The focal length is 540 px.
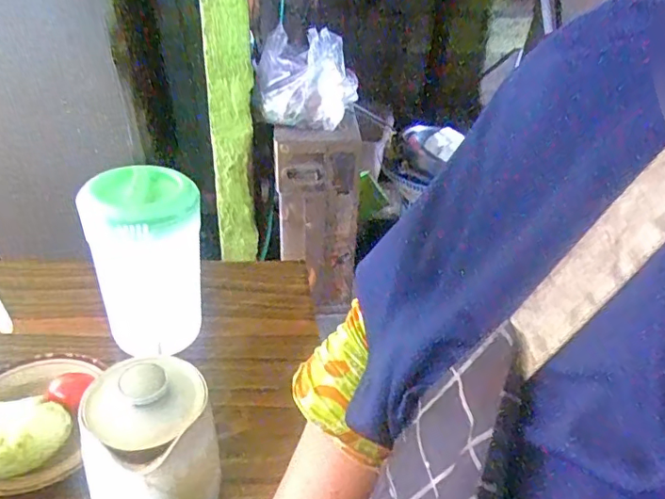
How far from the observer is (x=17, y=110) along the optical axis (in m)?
1.185

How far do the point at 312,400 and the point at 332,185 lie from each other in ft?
4.002

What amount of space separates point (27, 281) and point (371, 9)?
1.088 metres

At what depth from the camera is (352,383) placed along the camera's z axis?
0.405 metres

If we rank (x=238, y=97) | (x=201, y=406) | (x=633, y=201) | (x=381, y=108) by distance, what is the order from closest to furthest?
(x=633, y=201)
(x=201, y=406)
(x=238, y=97)
(x=381, y=108)

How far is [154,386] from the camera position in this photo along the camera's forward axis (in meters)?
0.501

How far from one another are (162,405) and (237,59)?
103.5 cm

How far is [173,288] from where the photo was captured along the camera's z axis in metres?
0.813

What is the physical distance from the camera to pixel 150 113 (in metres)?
1.481

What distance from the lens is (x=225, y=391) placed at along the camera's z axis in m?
0.779

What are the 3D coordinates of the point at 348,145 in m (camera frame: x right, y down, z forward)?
(0.048, -0.304, 1.567)

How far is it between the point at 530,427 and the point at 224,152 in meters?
1.386

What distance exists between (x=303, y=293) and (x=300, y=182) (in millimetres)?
595

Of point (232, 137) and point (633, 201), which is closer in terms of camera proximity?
point (633, 201)

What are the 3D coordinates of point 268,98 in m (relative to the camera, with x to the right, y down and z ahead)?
(-0.165, -0.393, 1.395)

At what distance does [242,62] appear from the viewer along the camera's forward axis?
1.361 m

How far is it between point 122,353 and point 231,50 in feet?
2.651

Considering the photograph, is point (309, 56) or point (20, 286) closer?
point (20, 286)

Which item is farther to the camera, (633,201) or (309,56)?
(309,56)

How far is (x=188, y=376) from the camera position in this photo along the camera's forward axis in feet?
1.806

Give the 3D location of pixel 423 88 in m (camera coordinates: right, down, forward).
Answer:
(0.292, -0.516, 1.721)

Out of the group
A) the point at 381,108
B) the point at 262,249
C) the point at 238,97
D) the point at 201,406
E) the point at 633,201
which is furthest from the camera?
the point at 262,249

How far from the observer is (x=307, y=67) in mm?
1377
